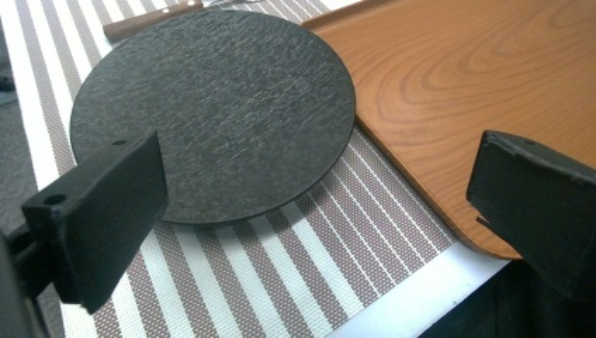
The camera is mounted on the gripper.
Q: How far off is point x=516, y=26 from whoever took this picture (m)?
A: 0.320 meters.
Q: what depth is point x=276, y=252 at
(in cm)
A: 19.3 centimeters.
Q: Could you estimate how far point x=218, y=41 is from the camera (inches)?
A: 10.7 inches.
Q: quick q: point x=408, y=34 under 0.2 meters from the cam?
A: No.
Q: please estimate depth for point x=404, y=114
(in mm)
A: 253 millimeters.
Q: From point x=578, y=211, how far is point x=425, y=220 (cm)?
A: 15.4 centimeters.
